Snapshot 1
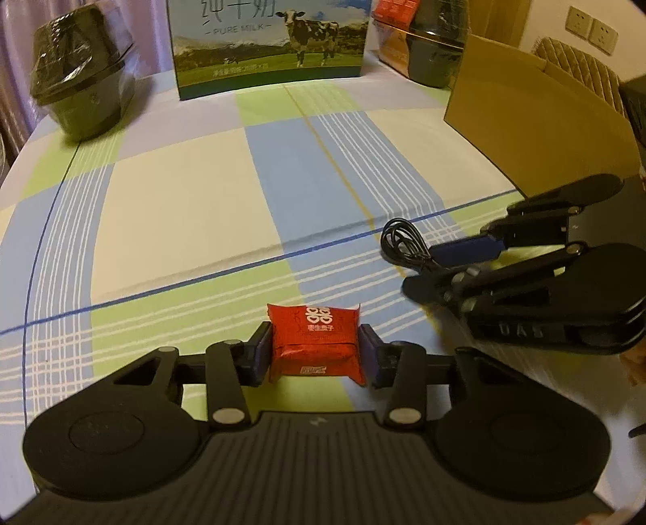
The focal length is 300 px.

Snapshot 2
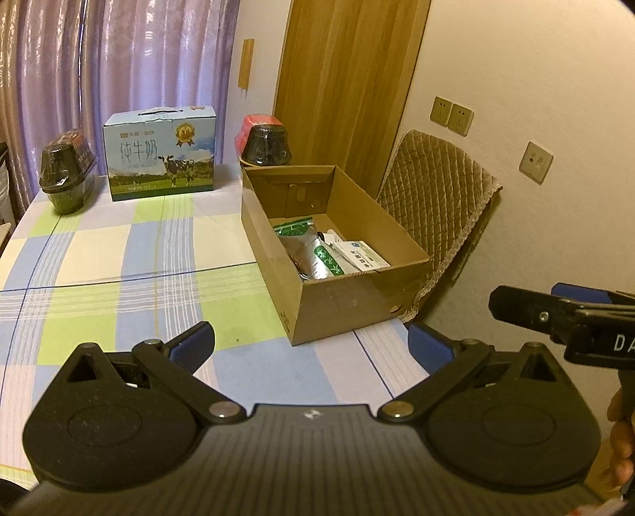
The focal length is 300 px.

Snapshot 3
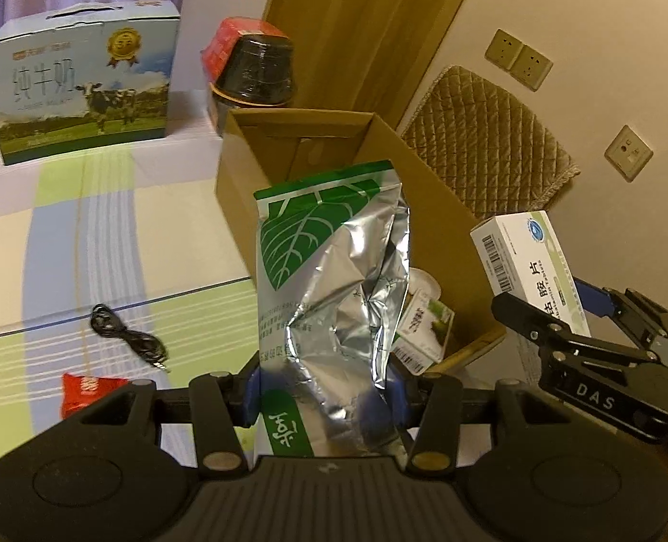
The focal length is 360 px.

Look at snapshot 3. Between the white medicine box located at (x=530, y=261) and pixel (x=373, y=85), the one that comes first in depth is the white medicine box located at (x=530, y=261).
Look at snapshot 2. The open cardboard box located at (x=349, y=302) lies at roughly 40.6 centimetres from the camera.
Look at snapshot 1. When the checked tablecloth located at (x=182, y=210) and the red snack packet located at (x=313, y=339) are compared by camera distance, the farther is the checked tablecloth.
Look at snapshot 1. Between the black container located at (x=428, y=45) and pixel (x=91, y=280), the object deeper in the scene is the black container located at (x=428, y=45).
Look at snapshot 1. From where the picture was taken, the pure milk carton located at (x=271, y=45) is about 32.3 centimetres away.
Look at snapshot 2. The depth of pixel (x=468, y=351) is 8.4 centimetres.
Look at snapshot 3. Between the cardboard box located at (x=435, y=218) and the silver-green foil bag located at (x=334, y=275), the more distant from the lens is the cardboard box.
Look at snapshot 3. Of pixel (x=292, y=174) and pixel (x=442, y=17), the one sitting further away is pixel (x=442, y=17).
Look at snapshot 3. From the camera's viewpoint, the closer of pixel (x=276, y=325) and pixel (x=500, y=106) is pixel (x=276, y=325).
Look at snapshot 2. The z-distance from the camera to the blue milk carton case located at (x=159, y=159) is 61.6 centimetres.
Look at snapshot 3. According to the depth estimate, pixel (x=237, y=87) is 45.1 centimetres from the camera.
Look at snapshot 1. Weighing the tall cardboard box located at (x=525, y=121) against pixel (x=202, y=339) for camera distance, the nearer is pixel (x=202, y=339).
